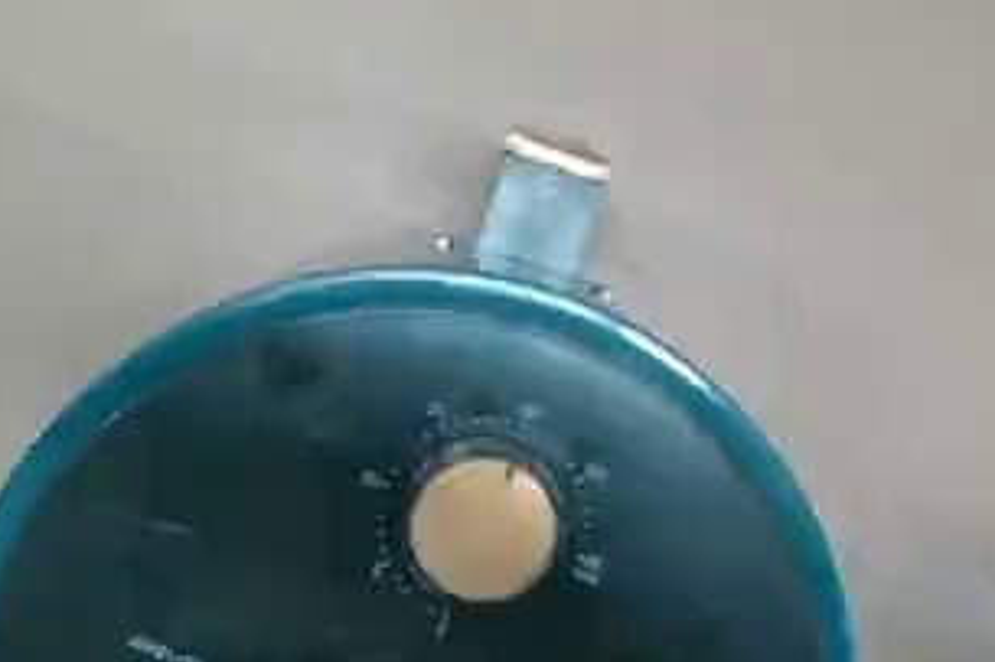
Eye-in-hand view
[INFO] the round tan knob seen at 481,526 depth (from camera): 26.4 centimetres
[INFO] the round tan knob seen at 481,526 width (real): 3.0 centimetres
